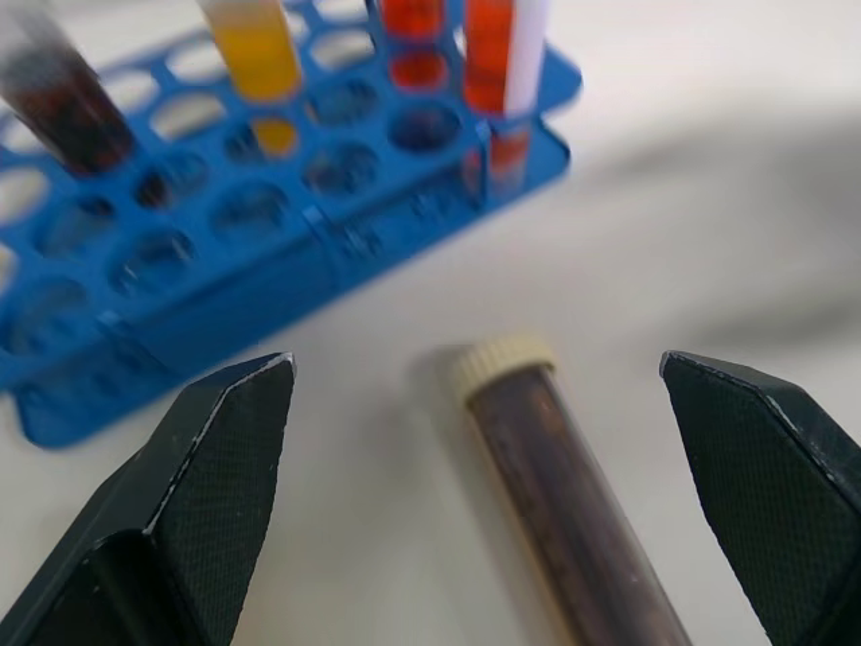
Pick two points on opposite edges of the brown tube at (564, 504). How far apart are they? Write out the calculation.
Physical size ~ 2.8 cm
Edges: (518, 527), (607, 484)
Apparent size = sqrt((607 - 518)**2 + (527 - 484)**2) = 99 px
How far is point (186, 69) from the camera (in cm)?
26.1
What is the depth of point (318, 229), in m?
0.18
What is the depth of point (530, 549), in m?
0.15
